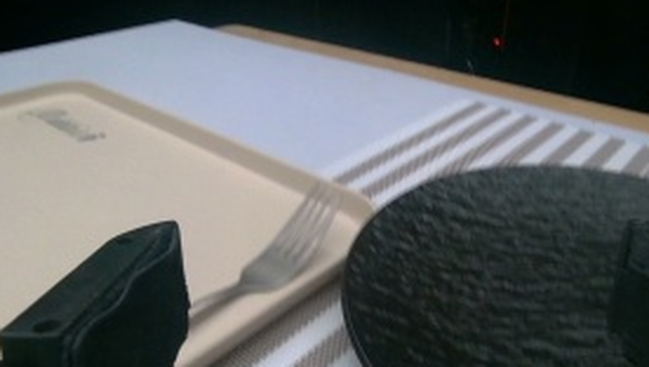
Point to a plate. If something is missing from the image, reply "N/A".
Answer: column 546, row 309
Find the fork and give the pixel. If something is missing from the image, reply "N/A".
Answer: column 283, row 252
